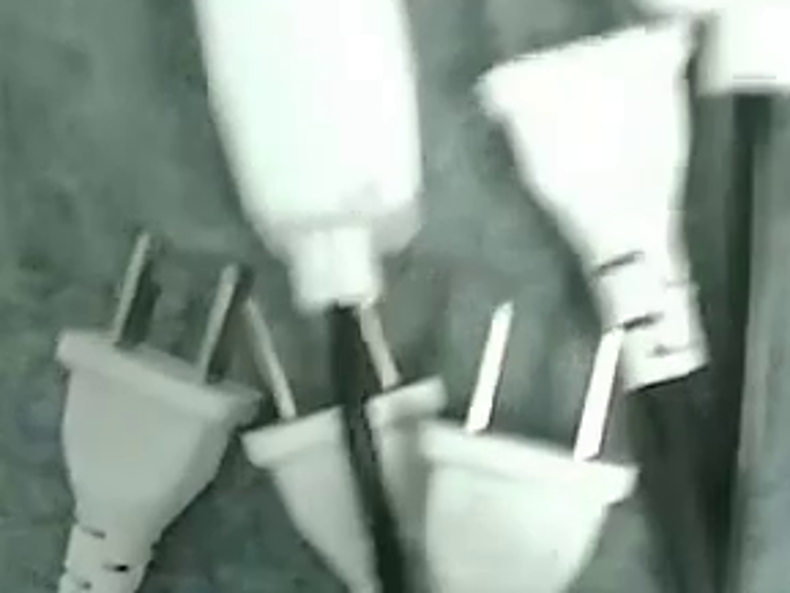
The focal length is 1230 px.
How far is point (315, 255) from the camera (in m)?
0.148
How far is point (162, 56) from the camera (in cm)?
16.2
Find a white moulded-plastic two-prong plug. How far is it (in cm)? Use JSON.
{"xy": [518, 506], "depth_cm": 14.7}
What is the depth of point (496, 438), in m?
0.148
